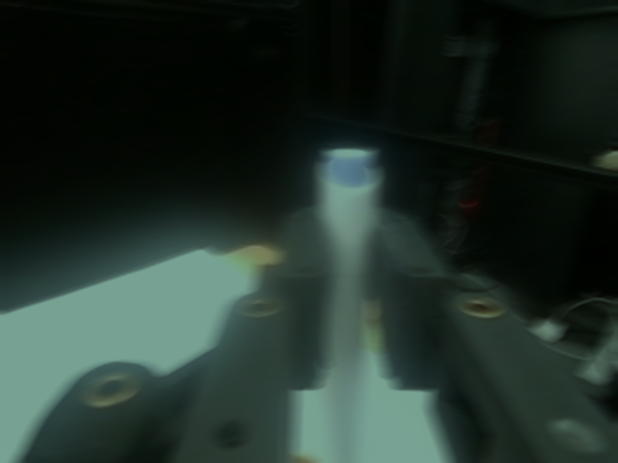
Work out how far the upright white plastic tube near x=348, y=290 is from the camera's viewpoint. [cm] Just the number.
9.9
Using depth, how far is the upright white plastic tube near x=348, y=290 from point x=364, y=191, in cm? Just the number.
2.4
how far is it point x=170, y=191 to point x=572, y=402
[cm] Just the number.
131.4
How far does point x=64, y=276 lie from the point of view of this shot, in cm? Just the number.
113.6
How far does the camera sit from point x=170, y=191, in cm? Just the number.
127.5
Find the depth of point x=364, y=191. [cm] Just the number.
9.0
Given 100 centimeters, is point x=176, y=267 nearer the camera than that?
Yes.
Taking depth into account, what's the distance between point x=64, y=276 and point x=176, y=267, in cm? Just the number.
77.5
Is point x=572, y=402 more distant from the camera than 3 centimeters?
Yes.
